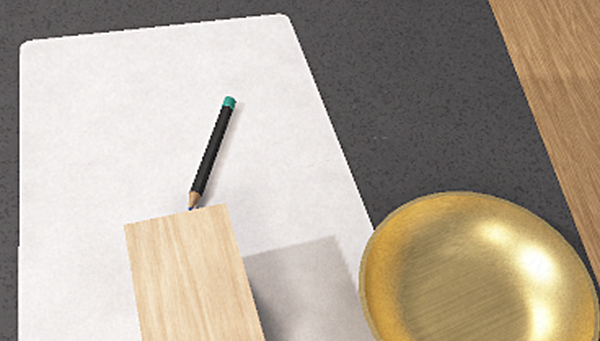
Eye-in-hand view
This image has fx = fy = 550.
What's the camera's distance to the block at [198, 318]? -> I'd say 9.5 inches.
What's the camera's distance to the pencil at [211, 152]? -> I'd say 14.4 inches.
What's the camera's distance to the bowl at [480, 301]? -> I'd say 11.9 inches.
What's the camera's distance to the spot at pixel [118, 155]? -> I'd say 14.7 inches.
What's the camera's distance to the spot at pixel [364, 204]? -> I'd say 13.8 inches.
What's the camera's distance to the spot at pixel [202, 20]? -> I'd say 18.4 inches.
